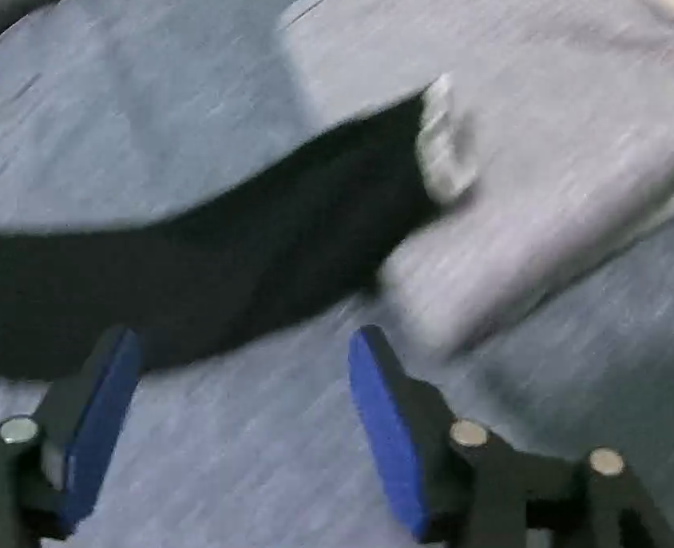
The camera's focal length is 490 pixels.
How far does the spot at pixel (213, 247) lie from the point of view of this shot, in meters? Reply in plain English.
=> In camera coordinates, the spot at pixel (213, 247) has a depth of 0.292 meters.
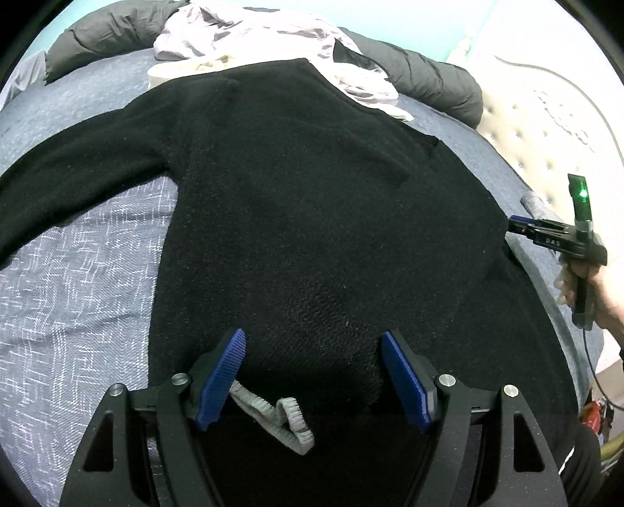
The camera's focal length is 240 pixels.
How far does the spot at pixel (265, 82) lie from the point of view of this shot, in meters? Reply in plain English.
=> In camera coordinates, the spot at pixel (265, 82) has a depth of 0.227 meters.
